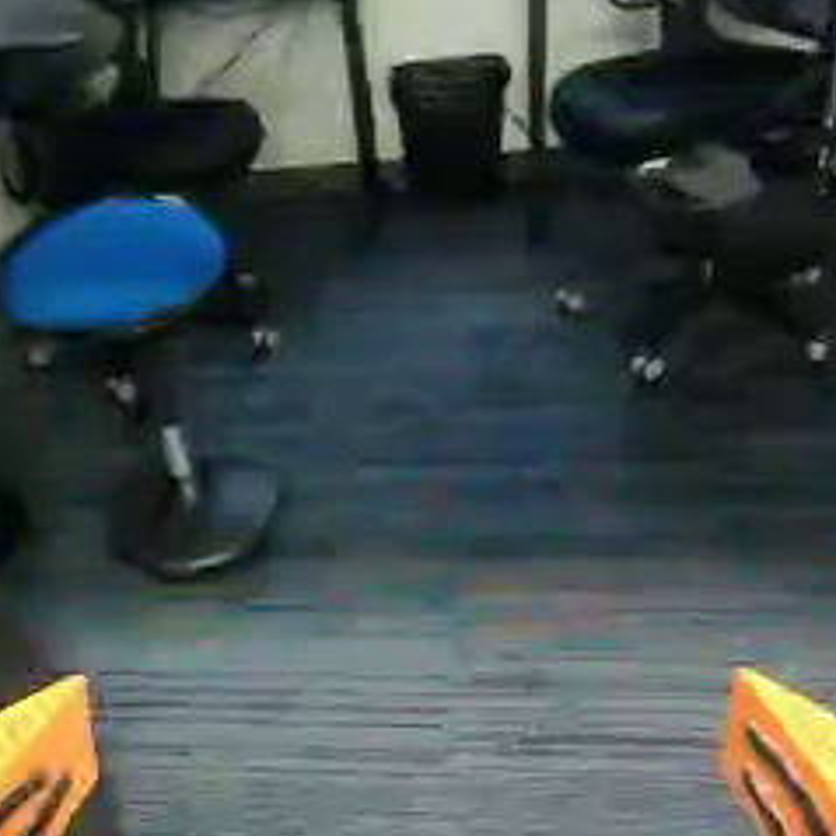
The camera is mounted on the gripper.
(1) narrower than 60 cm, the black wastebasket @ (445,96)?
(A) No
(B) Yes
Solution: B
(2) How far is it from the blue stool @ (110,271) over to the black wastebasket @ (445,96)?
(A) 99 cm
(B) 174 cm
Solution: B
(3) Which one is deeper in the image, the black wastebasket @ (445,96) or the blue stool @ (110,271)?
(A) the blue stool
(B) the black wastebasket
Solution: B
